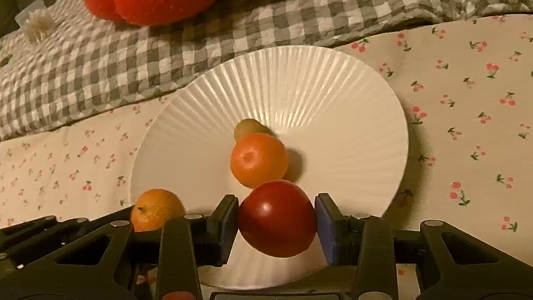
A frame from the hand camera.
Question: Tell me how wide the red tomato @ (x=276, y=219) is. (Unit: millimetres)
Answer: 33

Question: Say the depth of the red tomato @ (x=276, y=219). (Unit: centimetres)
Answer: 12.6

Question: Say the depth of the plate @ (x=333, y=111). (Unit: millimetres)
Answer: 260

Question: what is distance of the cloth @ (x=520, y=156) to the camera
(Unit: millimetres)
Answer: 199

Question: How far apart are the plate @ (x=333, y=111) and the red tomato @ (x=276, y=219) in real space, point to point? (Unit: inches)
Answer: 5.9

